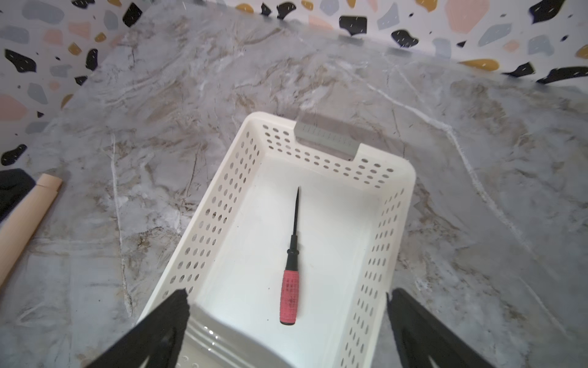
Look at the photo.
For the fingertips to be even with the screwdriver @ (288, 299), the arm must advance 3.9 inches.
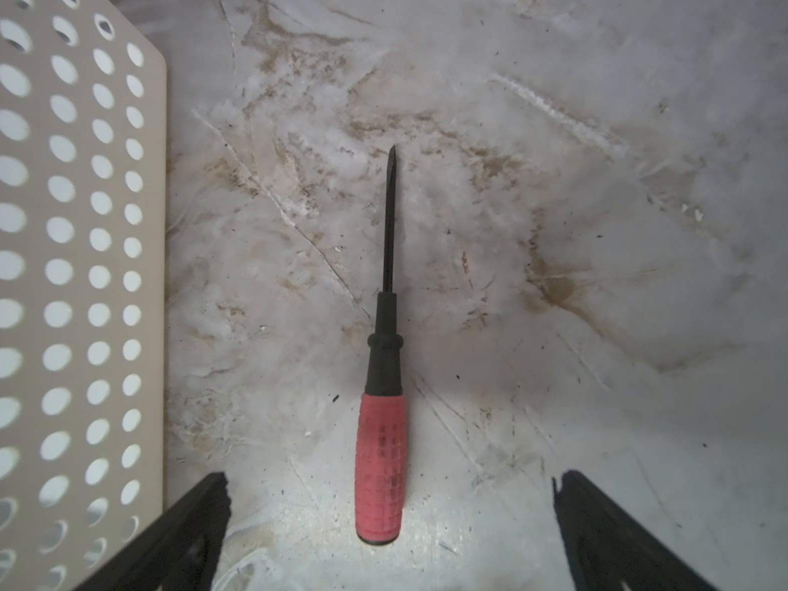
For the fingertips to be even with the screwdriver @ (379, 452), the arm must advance 1.3 inches.
